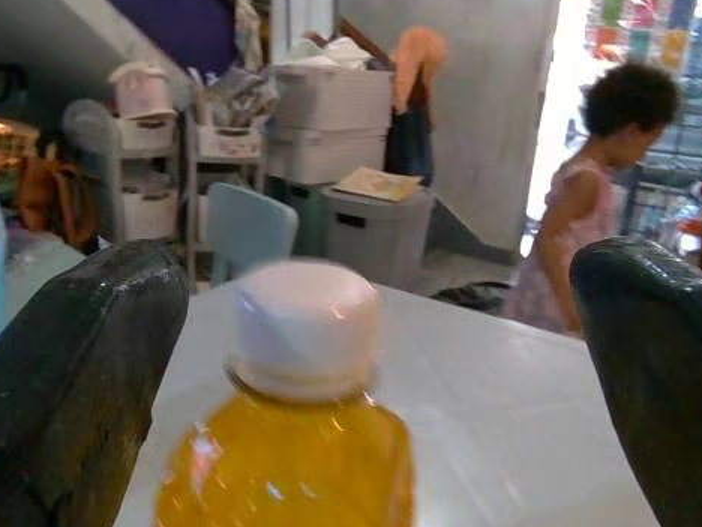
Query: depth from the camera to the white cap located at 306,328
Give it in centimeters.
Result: 10.7 cm
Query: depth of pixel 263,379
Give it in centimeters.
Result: 11.4 cm
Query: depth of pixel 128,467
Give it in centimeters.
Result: 7.9 cm
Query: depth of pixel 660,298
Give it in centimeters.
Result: 7.7 cm
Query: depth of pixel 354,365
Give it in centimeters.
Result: 11.4 cm
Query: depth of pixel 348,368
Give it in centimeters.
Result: 11.3 cm
